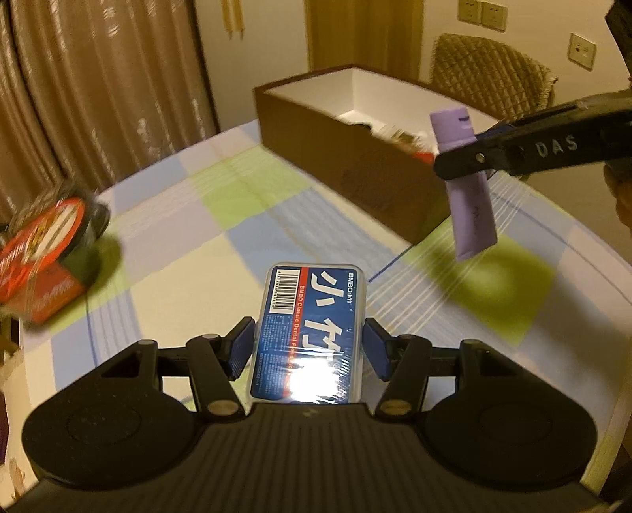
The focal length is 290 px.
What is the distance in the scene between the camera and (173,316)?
29.2 cm

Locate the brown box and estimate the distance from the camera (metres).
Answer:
(356, 158), 0.336 metres

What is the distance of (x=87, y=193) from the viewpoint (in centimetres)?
36.6

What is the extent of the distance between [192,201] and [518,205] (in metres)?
0.511

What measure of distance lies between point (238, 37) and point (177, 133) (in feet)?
2.125

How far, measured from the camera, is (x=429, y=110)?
1.497 ft

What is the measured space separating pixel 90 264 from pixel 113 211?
0.155 m

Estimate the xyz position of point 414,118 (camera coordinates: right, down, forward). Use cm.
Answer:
(19.8, -25.3, 49.6)

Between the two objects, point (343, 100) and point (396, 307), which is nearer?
point (396, 307)

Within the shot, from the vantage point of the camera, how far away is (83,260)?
0.289 metres

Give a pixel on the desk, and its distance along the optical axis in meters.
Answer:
(166, 268), 0.338 meters

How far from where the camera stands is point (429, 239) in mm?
346

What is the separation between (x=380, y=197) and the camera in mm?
341

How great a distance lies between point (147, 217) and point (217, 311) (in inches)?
8.74

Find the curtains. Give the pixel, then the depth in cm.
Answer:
[99, 79], 87.2 cm

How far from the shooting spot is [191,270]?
333 mm

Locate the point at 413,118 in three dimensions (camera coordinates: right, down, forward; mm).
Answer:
(197, -254, 498)

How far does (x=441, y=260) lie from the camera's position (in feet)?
1.057

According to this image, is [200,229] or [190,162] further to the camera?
[190,162]

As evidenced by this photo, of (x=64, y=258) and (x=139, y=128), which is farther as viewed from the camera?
(x=139, y=128)

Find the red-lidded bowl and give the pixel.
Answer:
[44,245]
